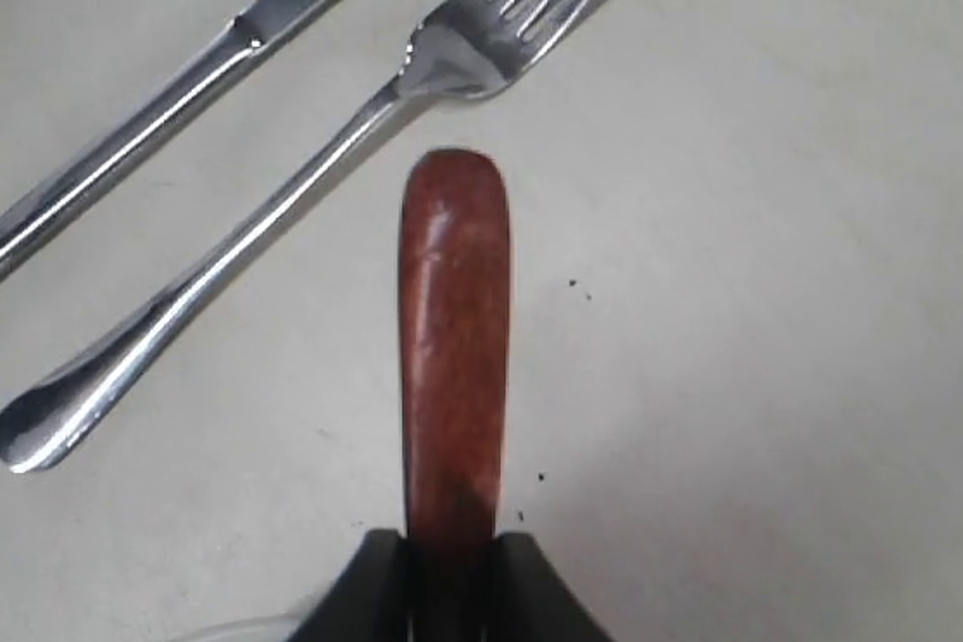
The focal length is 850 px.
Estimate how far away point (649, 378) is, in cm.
18.7
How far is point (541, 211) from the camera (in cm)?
19.5
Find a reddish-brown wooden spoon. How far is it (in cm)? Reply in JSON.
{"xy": [454, 237], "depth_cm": 8.6}
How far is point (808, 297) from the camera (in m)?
0.182
